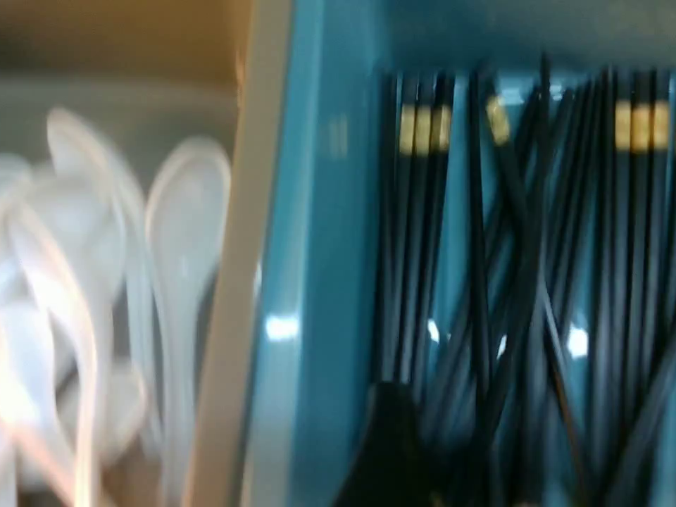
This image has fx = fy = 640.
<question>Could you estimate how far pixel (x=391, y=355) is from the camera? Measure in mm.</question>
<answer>265 mm</answer>
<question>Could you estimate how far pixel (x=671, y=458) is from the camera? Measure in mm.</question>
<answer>256 mm</answer>
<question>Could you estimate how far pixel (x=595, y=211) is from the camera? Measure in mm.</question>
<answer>276 mm</answer>
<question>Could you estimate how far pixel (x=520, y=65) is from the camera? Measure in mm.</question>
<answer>286 mm</answer>
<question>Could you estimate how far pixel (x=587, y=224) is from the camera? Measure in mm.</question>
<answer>272 mm</answer>
